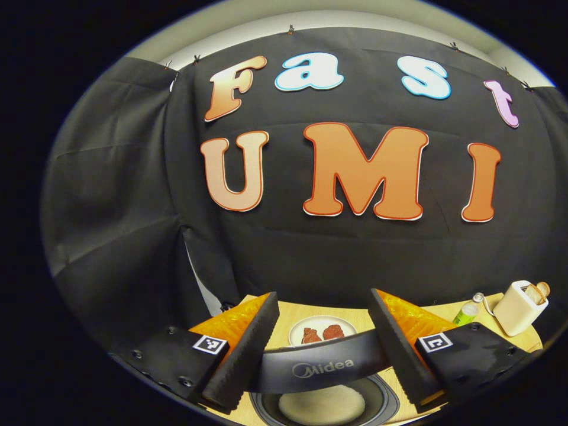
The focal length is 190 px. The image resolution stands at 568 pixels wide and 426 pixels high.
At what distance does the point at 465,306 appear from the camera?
10.20 inches

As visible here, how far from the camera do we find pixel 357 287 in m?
0.59

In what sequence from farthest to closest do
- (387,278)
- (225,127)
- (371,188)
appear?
(225,127) > (387,278) > (371,188)

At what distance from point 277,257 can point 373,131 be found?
57.6 centimetres

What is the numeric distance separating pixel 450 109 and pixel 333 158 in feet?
1.47

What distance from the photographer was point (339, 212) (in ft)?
1.77

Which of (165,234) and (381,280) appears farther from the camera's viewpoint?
(165,234)

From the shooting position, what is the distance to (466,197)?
378 mm

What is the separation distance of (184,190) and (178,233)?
0.762 feet

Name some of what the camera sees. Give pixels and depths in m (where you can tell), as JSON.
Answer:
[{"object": "inner pot", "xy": [322, 405]}, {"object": "white plate", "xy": [320, 326], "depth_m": 0.492}]

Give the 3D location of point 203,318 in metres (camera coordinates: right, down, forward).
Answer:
(-0.532, 0.709, 0.911)

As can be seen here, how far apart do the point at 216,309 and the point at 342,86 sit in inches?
54.31

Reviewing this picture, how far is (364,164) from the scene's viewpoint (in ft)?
1.55

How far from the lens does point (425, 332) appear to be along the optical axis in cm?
5.9

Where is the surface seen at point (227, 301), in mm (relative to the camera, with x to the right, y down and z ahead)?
(-363, 587, 985)

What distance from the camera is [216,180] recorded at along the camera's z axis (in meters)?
0.69

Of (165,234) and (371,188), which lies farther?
(165,234)

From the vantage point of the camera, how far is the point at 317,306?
2.034 ft
